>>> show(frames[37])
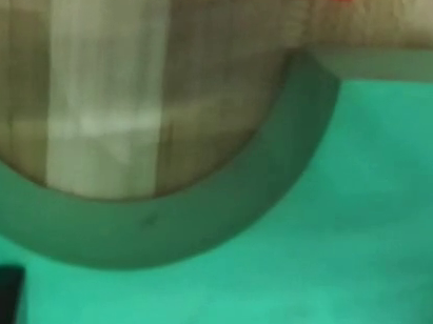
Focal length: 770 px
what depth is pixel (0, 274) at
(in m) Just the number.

0.142

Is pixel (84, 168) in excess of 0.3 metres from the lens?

no

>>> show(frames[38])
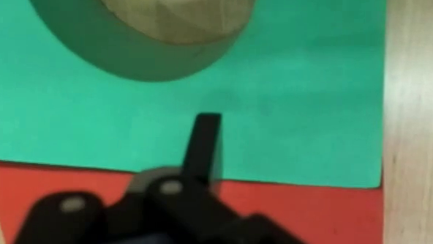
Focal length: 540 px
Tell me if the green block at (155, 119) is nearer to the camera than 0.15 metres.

no

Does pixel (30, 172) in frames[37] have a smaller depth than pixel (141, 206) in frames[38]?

no

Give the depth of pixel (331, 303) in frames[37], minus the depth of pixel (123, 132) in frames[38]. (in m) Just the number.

-0.029

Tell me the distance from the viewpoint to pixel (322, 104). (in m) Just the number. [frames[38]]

0.167

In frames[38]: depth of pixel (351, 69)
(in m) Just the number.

0.160

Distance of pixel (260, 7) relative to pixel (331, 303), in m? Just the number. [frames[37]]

0.066

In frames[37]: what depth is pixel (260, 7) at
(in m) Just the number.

0.177

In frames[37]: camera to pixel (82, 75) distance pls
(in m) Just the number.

0.177

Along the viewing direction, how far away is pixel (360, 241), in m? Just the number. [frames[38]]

0.186

